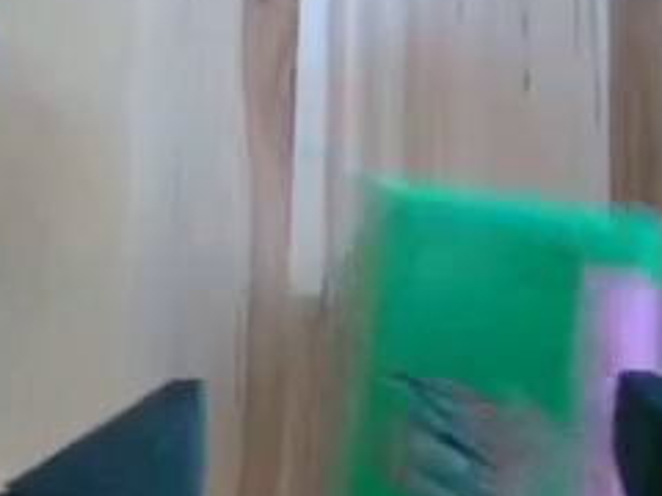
Q: Depth of pixel (x=255, y=422) from the viewer?
(A) 0.154m (B) 0.232m (C) 0.102m (D) 0.351m
A: (B)
Q: Which of the two, pixel (x=495, y=442) or pixel (x=67, y=194), is further from the camera?
(A) pixel (x=495, y=442) (B) pixel (x=67, y=194)
A: (B)
Q: Tell me the distance from the camera to pixel (x=133, y=89).
(A) 0.242m (B) 0.141m
A: (A)
Q: Pixel (x=153, y=144) is how far from the camera?
(A) 0.863m (B) 0.240m (C) 0.456m
A: (B)
Q: Range to pixel (x=420, y=144)?
(A) 0.246m (B) 0.117m
A: (A)
Q: Looking at this photo, what's the depth of pixel (x=224, y=274)?
(A) 0.131m (B) 0.237m
A: (B)
